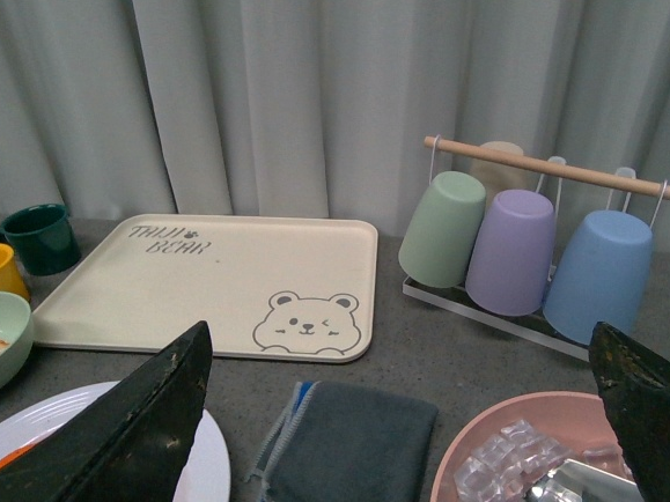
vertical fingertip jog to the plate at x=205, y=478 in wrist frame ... 0.268 m down
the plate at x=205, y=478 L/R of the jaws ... Left
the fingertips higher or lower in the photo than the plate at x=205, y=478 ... Higher
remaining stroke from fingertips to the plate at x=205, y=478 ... 0.130 m
